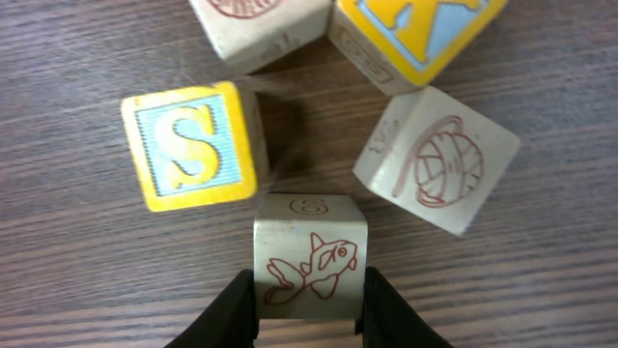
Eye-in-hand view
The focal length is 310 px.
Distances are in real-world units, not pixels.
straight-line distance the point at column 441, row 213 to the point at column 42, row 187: 13.4 centimeters
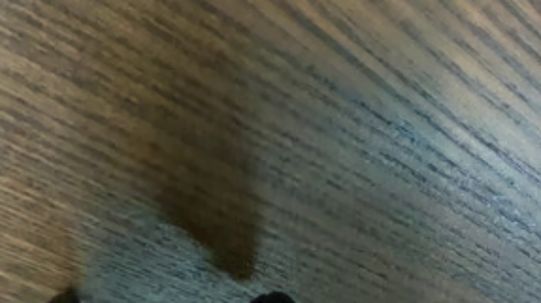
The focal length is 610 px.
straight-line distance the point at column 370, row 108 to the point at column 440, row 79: 1.2 centimeters
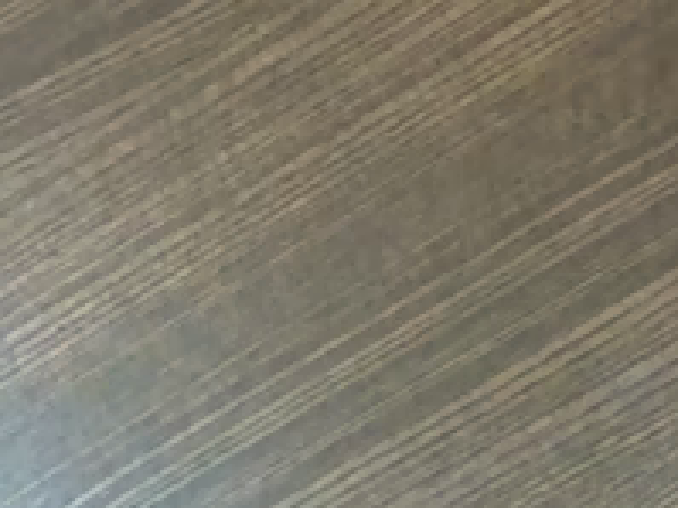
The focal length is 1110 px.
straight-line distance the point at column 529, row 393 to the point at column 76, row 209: 12.5 centimeters
